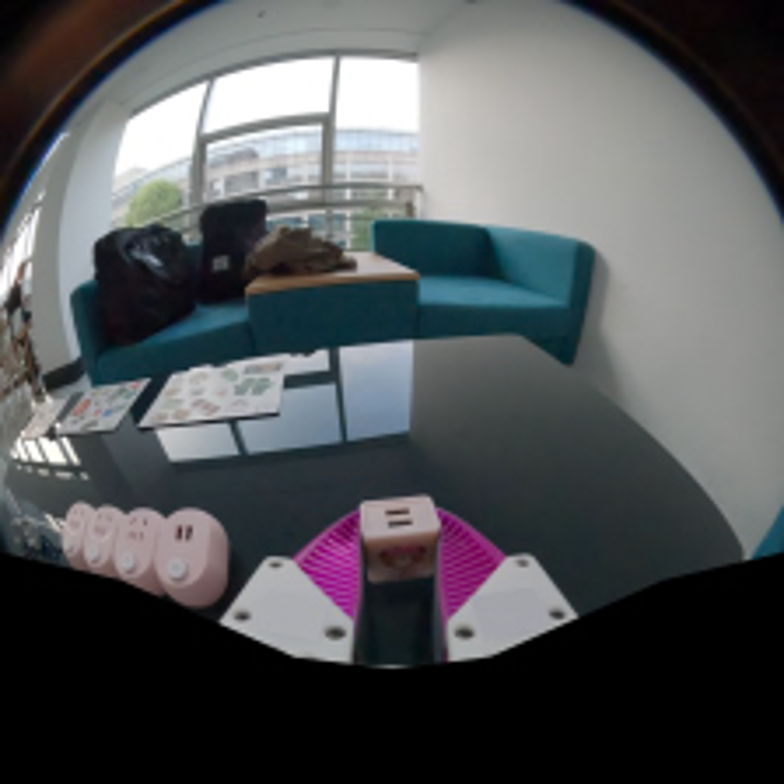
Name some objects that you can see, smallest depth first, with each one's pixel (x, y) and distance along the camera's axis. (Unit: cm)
- sticker sheet: [243, 386]; 38.0 cm
- teal sofa: [302, 320]; 74.9 cm
- brown jacket: [285, 250]; 75.4 cm
- black backpack: [229, 232]; 97.0 cm
- teal sofa: [474, 281]; 119.2 cm

